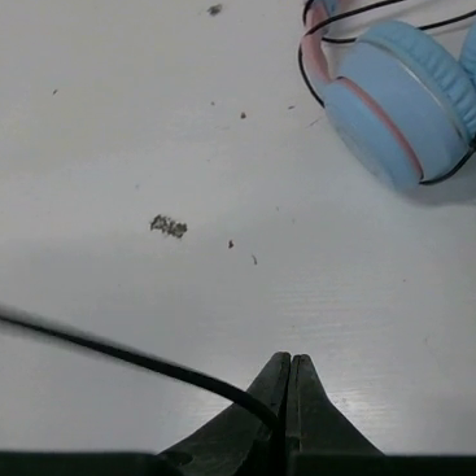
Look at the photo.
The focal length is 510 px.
Query: Set the gripper width for the round earcup at (401,100): how wide is it, in cm? Tell me briefly.
Result: Just about 7.5 cm.
